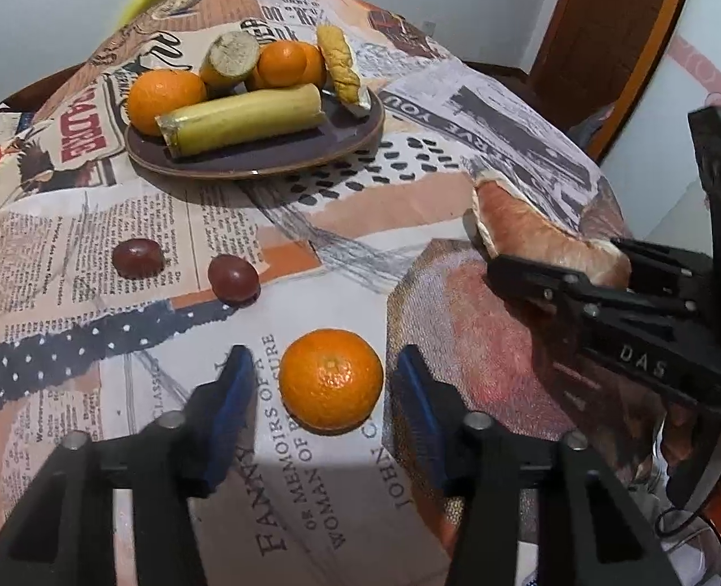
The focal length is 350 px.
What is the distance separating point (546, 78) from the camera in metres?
1.66

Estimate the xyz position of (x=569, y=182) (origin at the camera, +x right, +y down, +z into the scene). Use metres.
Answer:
(0.208, -0.102, 0.284)

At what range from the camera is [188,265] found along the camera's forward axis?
0.16 metres

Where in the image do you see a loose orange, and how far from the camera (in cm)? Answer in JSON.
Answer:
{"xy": [330, 379], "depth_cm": 10.9}

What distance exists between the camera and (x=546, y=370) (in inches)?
5.93

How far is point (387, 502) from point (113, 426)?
11.0 cm

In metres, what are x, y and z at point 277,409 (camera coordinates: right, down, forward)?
(-0.031, 0.046, 0.127)

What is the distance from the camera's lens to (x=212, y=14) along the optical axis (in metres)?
0.35

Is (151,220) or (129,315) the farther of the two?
(151,220)

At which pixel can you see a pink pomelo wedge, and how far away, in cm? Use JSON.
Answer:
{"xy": [541, 235], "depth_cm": 16.1}

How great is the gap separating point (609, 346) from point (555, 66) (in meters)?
2.31

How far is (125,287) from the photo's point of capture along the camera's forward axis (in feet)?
0.47

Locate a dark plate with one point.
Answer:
(270, 159)

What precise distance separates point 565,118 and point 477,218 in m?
2.17

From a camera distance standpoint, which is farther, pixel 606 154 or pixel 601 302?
pixel 606 154

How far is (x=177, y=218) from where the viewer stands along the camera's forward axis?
0.17 metres

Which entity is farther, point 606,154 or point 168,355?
point 606,154

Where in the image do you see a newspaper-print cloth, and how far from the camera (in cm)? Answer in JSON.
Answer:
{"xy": [146, 218], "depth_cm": 16.7}

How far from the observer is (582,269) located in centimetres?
15.0

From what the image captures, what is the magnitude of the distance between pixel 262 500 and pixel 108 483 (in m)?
0.06

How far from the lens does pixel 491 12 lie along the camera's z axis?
4.542 feet
